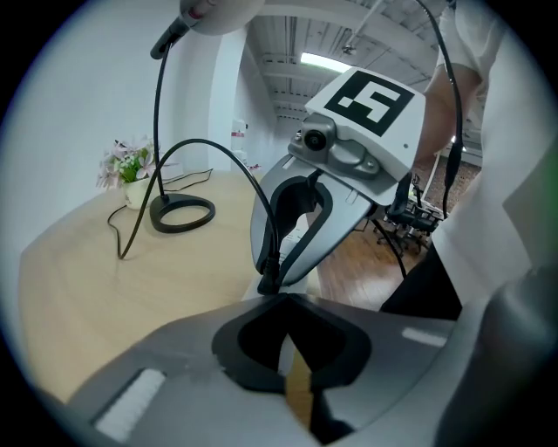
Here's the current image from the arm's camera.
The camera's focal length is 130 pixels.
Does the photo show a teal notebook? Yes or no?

No.

Give a pixel on a black plug, and its distance along the optical axis in cm.

(268, 279), 11.6 cm

